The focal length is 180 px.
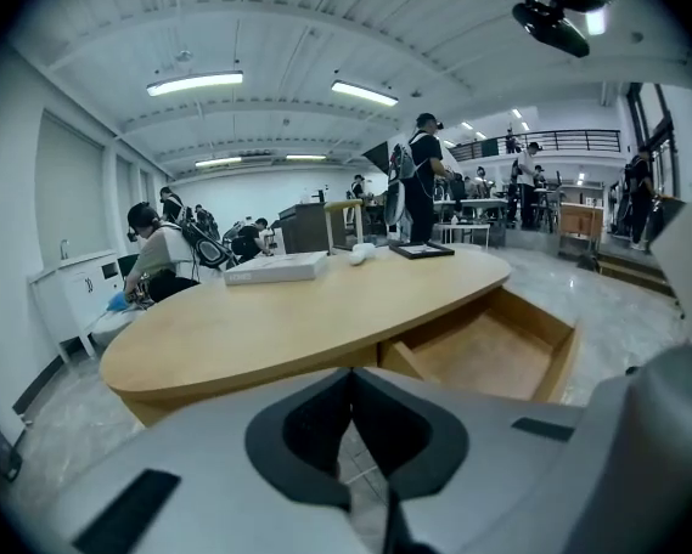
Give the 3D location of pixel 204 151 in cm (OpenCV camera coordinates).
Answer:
(-332.8, -297.5, 319.4)

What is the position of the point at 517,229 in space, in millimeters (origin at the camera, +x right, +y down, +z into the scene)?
(2799, -797, 2290)

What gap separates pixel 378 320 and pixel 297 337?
105 mm

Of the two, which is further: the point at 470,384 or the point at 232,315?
the point at 232,315

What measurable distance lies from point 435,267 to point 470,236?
3.393 metres

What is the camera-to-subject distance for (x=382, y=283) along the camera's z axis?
0.355 m

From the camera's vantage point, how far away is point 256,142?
3.673 m

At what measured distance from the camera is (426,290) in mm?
300

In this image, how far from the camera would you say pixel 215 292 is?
16.36 inches

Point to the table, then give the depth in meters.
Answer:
(315, 307), 0.285 meters

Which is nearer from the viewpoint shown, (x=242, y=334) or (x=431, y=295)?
(x=242, y=334)

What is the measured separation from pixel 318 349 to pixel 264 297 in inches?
8.44

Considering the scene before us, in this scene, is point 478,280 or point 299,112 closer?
point 478,280

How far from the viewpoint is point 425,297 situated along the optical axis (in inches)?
10.99

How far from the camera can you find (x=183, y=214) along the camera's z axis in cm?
228.3

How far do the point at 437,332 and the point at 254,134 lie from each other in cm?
506.4

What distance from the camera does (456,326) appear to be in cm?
34.8

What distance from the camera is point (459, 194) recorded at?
10.656 ft
